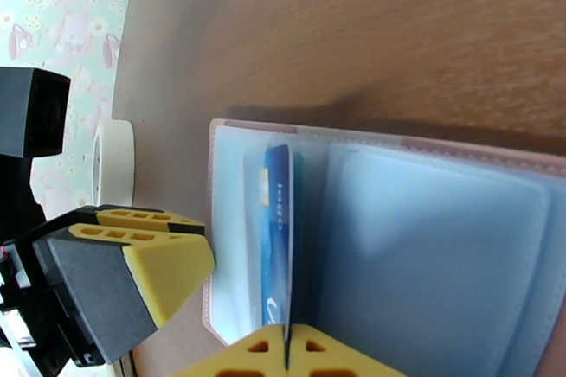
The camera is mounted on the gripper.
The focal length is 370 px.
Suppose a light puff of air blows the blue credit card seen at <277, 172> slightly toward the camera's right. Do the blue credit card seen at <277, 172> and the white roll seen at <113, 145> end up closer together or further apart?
Further apart

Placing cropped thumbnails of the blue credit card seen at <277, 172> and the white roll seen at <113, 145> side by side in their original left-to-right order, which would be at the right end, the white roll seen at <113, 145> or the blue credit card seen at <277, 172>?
The blue credit card

